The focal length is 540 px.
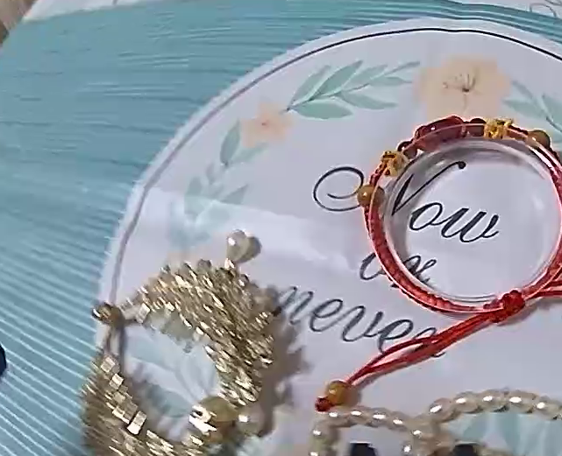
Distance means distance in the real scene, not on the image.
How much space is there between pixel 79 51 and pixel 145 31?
0.050m

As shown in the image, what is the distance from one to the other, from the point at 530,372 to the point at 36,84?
0.300 m

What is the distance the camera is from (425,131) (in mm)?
158

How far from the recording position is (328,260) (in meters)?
0.160

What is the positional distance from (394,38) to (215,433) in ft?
0.508

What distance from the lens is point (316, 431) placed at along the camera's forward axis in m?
0.136

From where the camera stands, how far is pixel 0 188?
0.836 feet

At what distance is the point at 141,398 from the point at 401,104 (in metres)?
0.129

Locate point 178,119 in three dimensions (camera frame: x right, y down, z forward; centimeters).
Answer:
(-4.4, -4.6, 21.8)

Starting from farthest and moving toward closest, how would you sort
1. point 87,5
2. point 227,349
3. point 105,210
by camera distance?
point 87,5 > point 105,210 > point 227,349

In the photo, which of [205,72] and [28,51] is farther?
[28,51]

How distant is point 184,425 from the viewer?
0.497ft

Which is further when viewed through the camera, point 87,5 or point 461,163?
point 87,5

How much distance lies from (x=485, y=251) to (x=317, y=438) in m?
0.069

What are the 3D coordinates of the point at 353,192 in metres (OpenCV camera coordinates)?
(0.023, -0.011, 0.168)

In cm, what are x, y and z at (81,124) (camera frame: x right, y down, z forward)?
(-9.9, -5.3, 24.7)

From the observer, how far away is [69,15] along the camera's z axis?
1.066 feet

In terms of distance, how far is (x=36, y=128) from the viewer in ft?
0.873

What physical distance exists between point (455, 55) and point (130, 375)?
0.517 feet

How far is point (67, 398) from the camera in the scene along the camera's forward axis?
0.175 meters

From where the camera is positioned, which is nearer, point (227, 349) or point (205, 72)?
point (227, 349)

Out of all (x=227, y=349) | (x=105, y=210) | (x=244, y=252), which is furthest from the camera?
(x=105, y=210)

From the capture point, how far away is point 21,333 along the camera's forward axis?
0.199 meters
